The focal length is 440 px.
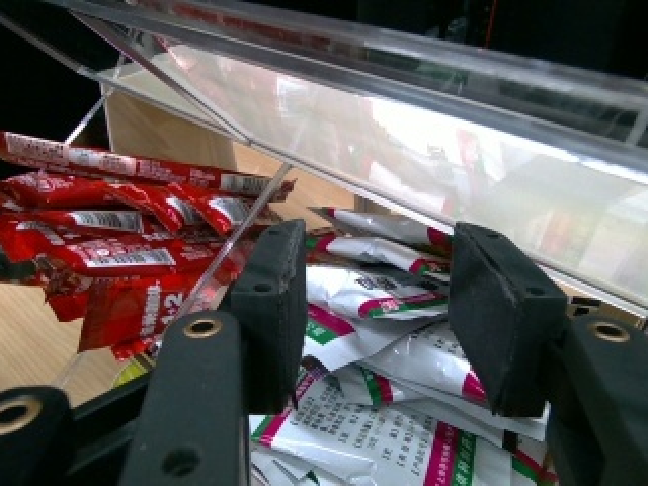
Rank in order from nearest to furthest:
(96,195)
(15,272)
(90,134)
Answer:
(96,195) → (90,134) → (15,272)

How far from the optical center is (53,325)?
0.440 m

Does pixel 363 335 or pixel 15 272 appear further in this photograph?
pixel 15 272

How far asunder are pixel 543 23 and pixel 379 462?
1826mm

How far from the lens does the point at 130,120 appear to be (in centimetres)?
24.6

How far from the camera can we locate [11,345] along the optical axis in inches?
16.74

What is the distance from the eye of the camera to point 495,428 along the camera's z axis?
13.9cm

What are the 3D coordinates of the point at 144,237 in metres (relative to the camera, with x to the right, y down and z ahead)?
(-0.077, -0.002, 0.193)

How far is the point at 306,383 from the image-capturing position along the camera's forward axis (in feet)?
0.496

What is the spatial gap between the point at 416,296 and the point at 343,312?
0.025 metres

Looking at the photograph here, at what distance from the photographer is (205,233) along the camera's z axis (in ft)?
0.677

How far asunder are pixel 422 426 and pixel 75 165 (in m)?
0.193

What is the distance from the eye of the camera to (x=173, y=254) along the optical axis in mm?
176

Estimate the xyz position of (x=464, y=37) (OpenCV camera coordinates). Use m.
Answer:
(0.582, -0.848, 1.781)

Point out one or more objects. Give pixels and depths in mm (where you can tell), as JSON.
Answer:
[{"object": "clear pane", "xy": [422, 112]}, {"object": "white packets", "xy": [371, 294], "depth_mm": 137}]

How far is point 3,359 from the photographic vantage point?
1.360ft

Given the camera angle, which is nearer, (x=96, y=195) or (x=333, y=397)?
(x=333, y=397)

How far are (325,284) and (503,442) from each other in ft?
0.253
